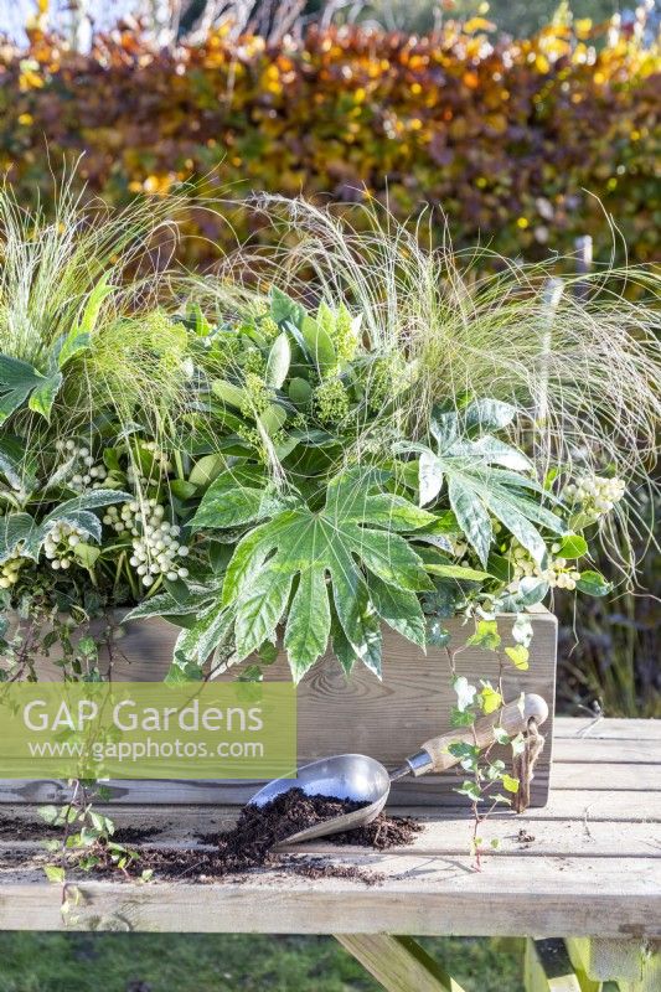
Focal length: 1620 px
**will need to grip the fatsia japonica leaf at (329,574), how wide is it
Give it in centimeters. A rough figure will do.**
Probably around 21 centimeters.

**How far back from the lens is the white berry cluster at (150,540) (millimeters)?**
I'd say 1548 millimeters.

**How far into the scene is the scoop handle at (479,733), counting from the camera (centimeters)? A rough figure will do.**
It's 160 centimeters away.

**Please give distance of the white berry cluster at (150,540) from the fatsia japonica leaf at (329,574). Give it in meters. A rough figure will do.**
Around 0.18 meters, point to point.

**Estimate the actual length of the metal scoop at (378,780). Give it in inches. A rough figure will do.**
Around 12 inches, longest side.

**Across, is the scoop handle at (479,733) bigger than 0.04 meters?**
no

